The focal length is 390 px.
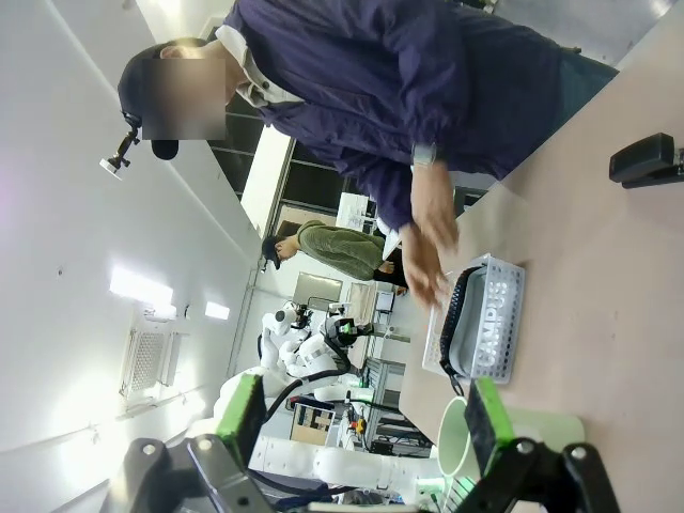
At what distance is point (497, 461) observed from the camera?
9.7 cm

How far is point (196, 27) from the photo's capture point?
2731 mm

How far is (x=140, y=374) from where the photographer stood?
2.815 meters

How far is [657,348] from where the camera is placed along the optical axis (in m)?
0.271

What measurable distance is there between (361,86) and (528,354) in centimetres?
52.2

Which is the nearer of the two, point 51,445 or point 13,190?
point 13,190

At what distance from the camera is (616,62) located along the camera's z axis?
1.322 metres

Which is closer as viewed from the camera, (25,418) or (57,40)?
(57,40)

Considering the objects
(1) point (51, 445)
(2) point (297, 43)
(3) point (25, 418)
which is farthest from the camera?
(1) point (51, 445)

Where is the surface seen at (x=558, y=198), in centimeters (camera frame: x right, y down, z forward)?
(33.4, -10.2, 52.7)

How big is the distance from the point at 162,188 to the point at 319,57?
2598mm

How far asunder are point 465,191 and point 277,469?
7.577ft

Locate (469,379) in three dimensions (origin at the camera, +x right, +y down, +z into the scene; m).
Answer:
(0.201, 0.182, 0.569)

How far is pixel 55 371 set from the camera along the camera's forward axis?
1709mm

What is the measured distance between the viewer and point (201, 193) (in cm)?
359.0

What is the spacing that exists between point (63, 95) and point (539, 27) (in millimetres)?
2836

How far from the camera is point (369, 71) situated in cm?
60.0

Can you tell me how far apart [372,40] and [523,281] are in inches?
18.58

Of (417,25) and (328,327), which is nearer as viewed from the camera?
(417,25)

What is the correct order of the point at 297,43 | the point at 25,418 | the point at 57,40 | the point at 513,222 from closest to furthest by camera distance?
the point at 297,43 < the point at 513,222 < the point at 57,40 < the point at 25,418

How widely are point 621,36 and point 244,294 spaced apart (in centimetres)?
533.5

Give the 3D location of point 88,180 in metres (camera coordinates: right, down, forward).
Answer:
(-1.463, -0.485, 1.849)

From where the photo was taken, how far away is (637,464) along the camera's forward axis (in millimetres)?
249
